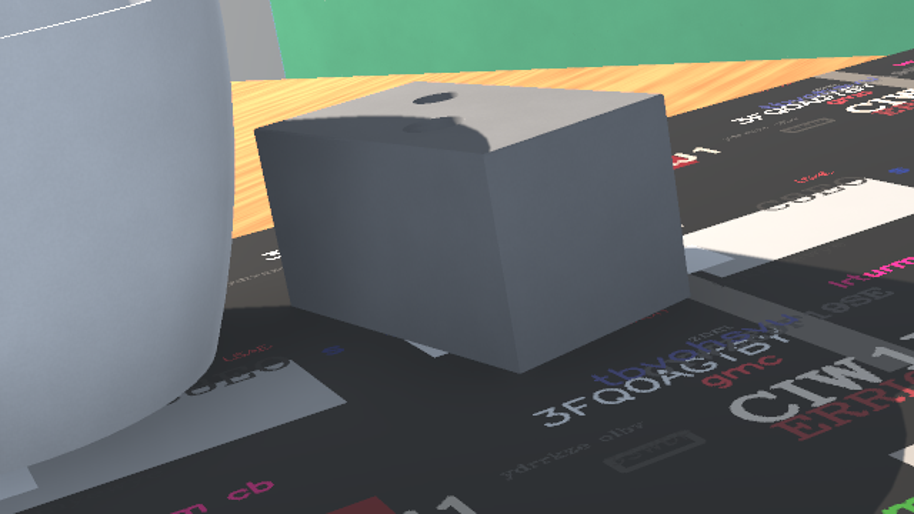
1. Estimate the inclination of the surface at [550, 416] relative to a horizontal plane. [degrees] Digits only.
0
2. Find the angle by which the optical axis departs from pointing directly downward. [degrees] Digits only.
74
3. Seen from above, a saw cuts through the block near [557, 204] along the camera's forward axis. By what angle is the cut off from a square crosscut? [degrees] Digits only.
52
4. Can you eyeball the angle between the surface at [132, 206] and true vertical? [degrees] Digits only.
12
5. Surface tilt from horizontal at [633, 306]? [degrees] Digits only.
90
